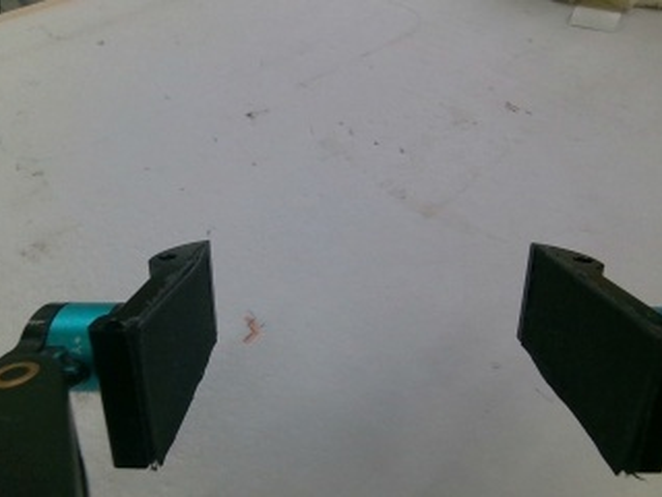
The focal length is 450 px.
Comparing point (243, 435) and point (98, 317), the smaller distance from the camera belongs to point (98, 317).
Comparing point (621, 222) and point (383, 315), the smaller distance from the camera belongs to point (383, 315).
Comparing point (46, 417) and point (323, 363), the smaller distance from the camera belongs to point (46, 417).
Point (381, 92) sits 267 millimeters from the camera.
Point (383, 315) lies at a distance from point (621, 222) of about 117 millimeters.
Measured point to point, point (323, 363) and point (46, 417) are 110 millimeters apart.
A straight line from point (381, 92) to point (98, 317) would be 231 millimeters long.
